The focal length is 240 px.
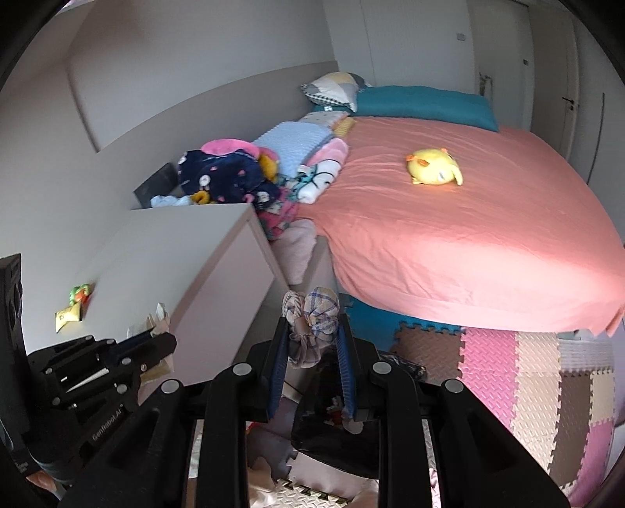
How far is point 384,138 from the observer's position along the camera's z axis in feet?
3.697

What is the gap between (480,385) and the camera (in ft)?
2.192

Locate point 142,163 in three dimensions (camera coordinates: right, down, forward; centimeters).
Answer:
(-53.3, -31.3, 55.5)

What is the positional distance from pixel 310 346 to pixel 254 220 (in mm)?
319

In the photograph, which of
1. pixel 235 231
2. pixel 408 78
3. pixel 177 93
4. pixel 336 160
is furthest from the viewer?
pixel 408 78

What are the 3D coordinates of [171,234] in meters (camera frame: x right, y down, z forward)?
(-0.258, -0.054, 0.376)

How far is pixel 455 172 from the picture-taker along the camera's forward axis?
2.350 feet

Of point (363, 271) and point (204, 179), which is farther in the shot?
point (363, 271)

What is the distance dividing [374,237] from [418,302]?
308 mm

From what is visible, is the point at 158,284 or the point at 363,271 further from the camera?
the point at 363,271

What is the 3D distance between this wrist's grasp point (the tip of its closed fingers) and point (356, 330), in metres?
0.902

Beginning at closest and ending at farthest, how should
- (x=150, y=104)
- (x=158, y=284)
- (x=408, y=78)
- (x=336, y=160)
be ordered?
(x=158, y=284) → (x=150, y=104) → (x=336, y=160) → (x=408, y=78)

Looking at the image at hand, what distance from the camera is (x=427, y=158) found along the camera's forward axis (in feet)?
2.438

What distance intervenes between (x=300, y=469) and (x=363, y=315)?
0.698 meters

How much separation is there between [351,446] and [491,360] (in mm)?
652

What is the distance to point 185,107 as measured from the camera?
636mm

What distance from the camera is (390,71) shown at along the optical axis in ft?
6.123

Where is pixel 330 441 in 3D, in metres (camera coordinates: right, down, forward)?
(0.045, 0.499, 0.540)

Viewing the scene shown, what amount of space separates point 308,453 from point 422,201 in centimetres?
84.4

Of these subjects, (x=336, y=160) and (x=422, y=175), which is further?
(x=336, y=160)

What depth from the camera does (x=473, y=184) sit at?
744 millimetres

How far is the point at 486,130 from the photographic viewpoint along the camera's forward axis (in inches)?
45.28

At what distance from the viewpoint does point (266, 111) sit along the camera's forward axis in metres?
1.077

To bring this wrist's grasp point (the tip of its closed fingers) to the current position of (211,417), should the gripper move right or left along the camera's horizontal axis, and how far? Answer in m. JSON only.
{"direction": "left", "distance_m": 0.029}

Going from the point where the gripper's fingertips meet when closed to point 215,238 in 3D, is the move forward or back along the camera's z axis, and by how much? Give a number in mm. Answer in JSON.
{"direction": "forward", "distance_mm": 204}

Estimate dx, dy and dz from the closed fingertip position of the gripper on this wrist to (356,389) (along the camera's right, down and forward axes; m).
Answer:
(0.013, 0.004, -0.061)

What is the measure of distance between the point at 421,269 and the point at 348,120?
1135mm
